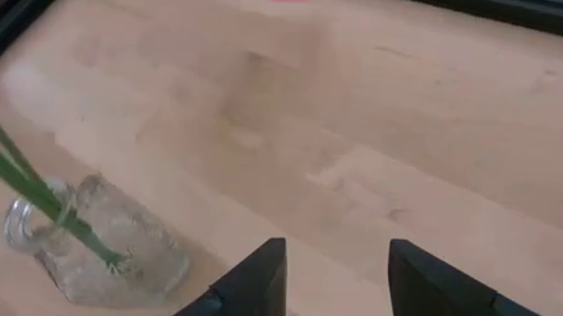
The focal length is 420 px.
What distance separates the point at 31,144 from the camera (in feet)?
1.549

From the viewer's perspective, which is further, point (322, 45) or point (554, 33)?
point (322, 45)

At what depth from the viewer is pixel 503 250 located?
0.856ft

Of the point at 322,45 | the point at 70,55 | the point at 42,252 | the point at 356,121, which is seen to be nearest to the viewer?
the point at 42,252

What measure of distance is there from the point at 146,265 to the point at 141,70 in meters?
0.267

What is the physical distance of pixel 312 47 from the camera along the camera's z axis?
15.99 inches

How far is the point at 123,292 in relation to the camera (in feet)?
0.894

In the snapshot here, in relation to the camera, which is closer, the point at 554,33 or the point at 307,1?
the point at 554,33

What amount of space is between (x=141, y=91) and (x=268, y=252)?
0.404 meters

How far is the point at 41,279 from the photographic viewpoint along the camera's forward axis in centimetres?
37.5

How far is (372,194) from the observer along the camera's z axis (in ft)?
1.020

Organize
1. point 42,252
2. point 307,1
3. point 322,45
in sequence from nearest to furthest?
point 42,252 < point 322,45 < point 307,1

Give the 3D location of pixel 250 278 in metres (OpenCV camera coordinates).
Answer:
(-0.006, 0.023, 0.078)

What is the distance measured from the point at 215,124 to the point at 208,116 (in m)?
0.013

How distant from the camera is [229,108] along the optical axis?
402mm

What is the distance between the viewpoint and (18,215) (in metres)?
0.240

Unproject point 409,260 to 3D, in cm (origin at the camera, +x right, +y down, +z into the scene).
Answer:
(2.8, 2.2, 8.8)

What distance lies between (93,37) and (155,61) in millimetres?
120

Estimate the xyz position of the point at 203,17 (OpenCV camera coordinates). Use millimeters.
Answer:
(-88, -160, 484)

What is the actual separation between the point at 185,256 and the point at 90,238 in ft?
0.286

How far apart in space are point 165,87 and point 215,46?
0.068 meters

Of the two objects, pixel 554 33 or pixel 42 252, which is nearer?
pixel 42 252

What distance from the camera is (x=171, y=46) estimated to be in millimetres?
476
